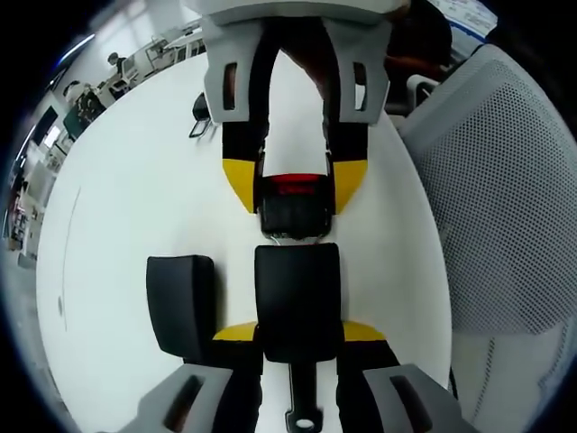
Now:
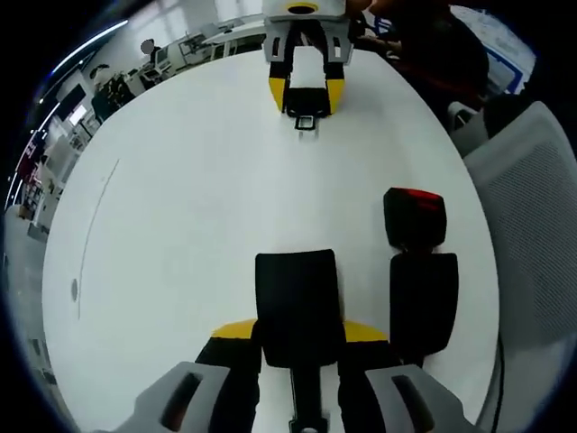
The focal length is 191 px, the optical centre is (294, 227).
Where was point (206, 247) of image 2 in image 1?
[132, 251]
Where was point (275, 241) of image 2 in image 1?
[174, 240]
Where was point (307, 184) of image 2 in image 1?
[202, 183]
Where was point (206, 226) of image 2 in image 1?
[132, 233]
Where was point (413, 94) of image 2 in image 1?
hidden
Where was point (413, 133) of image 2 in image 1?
hidden
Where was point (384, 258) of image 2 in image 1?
hidden
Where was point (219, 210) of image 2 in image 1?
[140, 218]
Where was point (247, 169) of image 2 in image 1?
[161, 177]
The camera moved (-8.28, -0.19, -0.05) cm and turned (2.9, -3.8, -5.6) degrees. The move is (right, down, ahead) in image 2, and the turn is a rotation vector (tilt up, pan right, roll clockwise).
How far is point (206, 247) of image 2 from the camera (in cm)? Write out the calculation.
Same point in image 1: (132, 251)
Lens distortion: too large to triangulate
Depth by eye ≈ 15.3 cm
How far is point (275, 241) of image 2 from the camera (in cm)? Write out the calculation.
Same point in image 1: (174, 240)
Lens distortion: too large to triangulate
Depth by eye ≈ 15.1 cm
